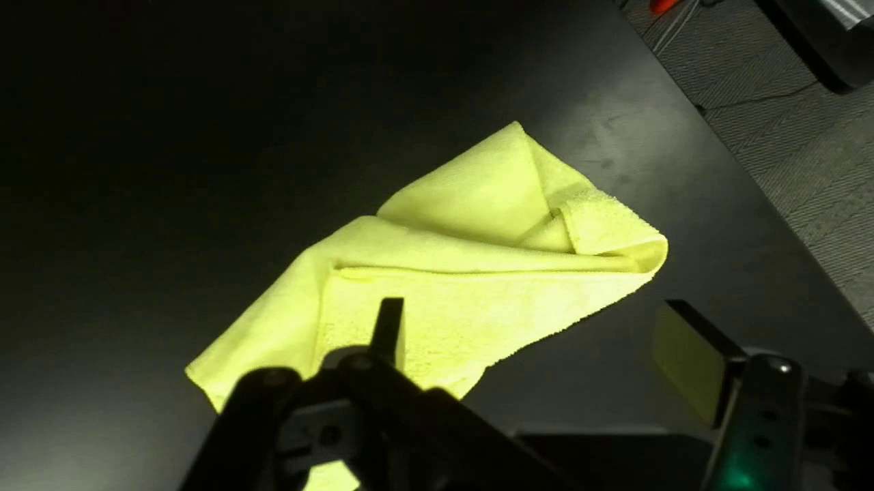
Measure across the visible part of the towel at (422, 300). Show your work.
Physical span ≈ 13.4 cm
Opposite edges: (371, 216), (473, 384)
Span in the image = √((473 - 371)² + (384 - 216)²) = 197 px
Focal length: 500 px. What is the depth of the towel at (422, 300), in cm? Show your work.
Depth = focal length · physical span / span in the image = 500 · 13.4 / 197 = 34.0 cm
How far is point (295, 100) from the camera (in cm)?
37.8
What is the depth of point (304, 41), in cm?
38.6
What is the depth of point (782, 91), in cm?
133.1
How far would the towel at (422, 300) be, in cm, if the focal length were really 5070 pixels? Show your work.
Depth = focal length · physical span / span in the image = 5070 · 13.4 / 197 = 344.9 cm
